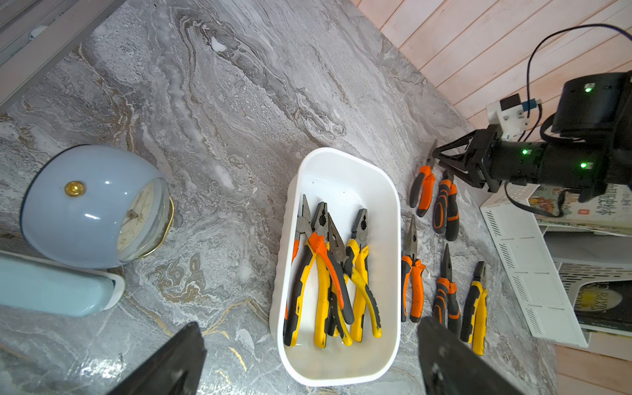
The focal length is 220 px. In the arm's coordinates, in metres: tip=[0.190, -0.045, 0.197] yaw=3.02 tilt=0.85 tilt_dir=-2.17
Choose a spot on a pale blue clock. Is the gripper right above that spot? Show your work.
Pale blue clock: at (92, 205)
Where the gripper would land: (235, 288)
Offset right in the picture ≈ -0.109 m
Offset up in the picture ≈ 0.059 m
Picture right, in the arm's axes = (cos(yaw), sin(yaw)) = (cos(3.02), sin(3.02)) = (-0.993, 0.121)
Picture up, in the arm's axes = (-sin(yaw), cos(yaw)) = (-0.121, -0.993)
Move = offset right × picture right + offset up × picture up = -0.109 × (-0.993, 0.121) + 0.059 × (-0.121, -0.993) = (0.101, -0.072) m
Target = tip + move = (0.190, -0.045) + (0.101, -0.072) = (0.291, -0.117) m
Length of the move = √(0.101² + (-0.072)²) = 0.124 m
Lined up (within 0.02 m)? 0.124 ≥ 0.02, so no
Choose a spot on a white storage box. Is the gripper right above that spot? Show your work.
White storage box: at (341, 154)
Where the gripper would land: (235, 288)
Offset right in the picture ≈ 0.109 m
Offset up in the picture ≈ 0.152 m
Picture right, in the arm's axes = (cos(yaw), sin(yaw)) = (cos(3.02), sin(3.02)) = (-0.993, 0.121)
Picture up, in the arm's axes = (-sin(yaw), cos(yaw)) = (-0.121, -0.993)
Move = offset right × picture right + offset up × picture up = 0.109 × (-0.993, 0.121) + 0.152 × (-0.121, -0.993) = (-0.127, -0.138) m
Target = tip + move = (0.190, -0.045) + (-0.127, -0.138) = (0.063, -0.183) m
Length of the move = √((-0.127)² + (-0.138)²) = 0.188 m
Lined up (within 0.02 m)? 0.188 ≥ 0.02, so no
